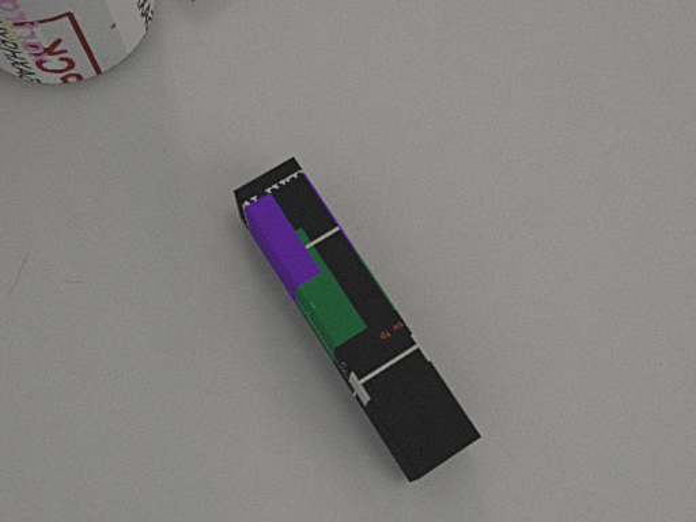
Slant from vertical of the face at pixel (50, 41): 0°
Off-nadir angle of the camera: 17°
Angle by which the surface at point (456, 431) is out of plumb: 90°
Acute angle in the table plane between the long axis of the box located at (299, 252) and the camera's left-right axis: 57°
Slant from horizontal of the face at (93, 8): 90°
